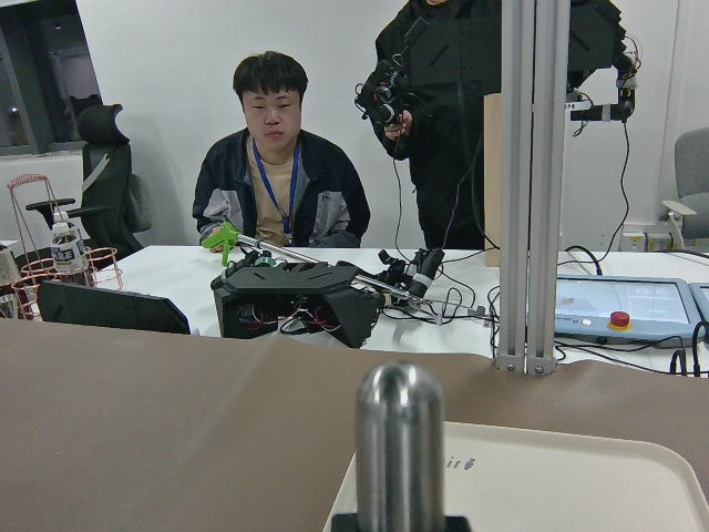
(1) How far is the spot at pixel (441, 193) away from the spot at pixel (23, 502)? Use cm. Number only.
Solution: 125.0
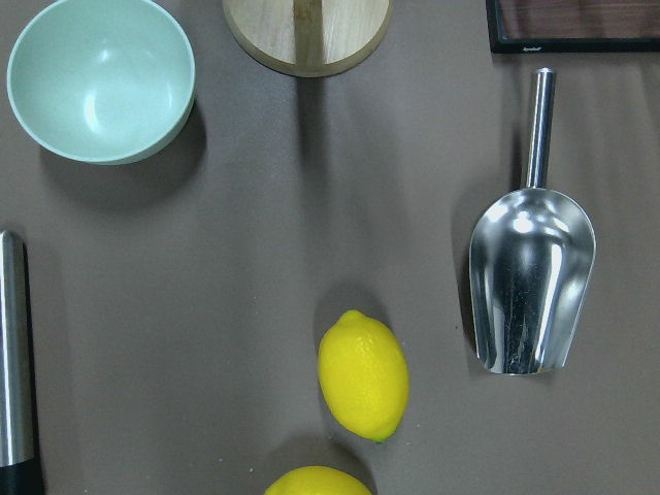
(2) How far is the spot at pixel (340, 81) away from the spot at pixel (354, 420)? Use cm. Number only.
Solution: 27.7
